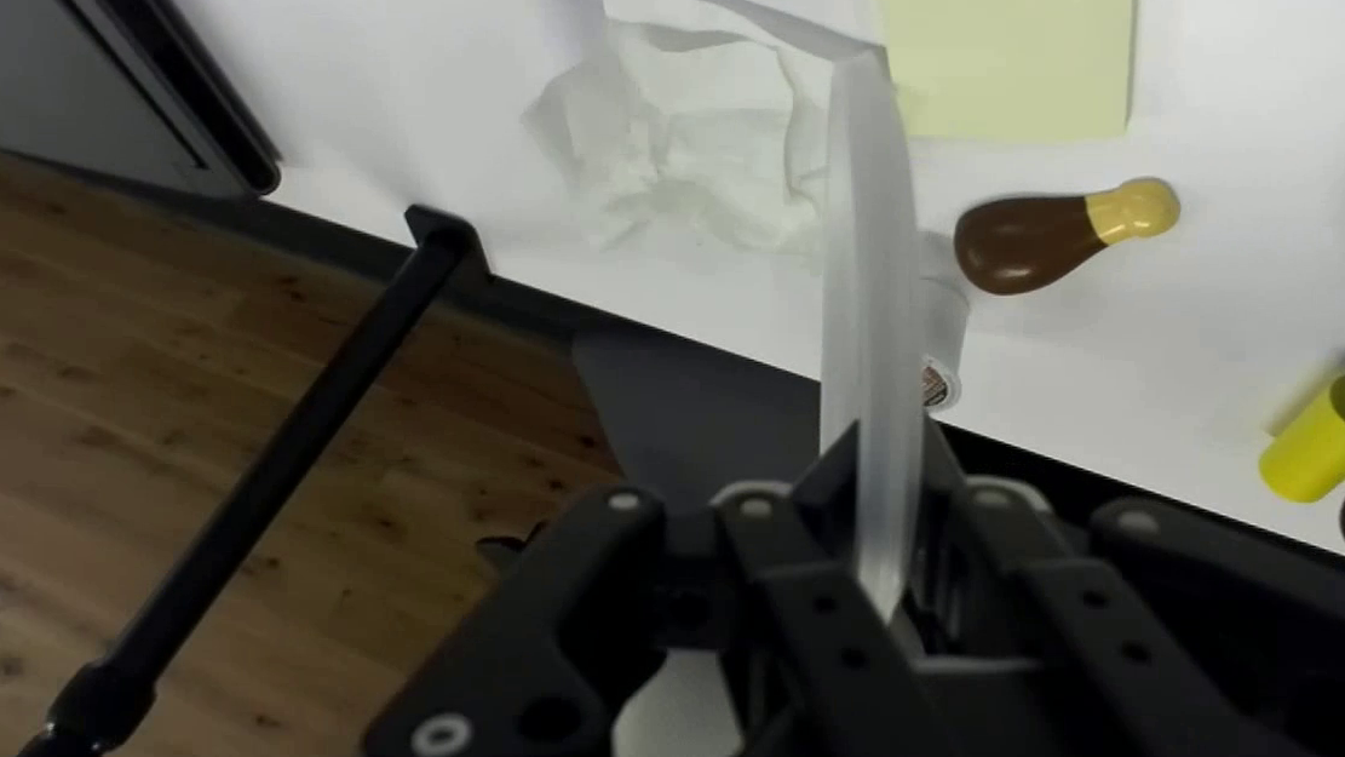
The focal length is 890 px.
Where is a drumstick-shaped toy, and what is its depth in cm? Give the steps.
Position in the image: (1026, 245)
Edge pixels: (954, 254), (1175, 222)
Span in the image = sqrt((1175 - 954)^2 + (254 - 222)^2) = 223 px
Actual span ≈ 8.2 cm
Depth = focal length * actual span / span in the image = 890 * 8.2 / 223 = 32.7 cm
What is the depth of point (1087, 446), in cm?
47.1
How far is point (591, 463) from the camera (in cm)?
218.2
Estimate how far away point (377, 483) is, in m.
2.16
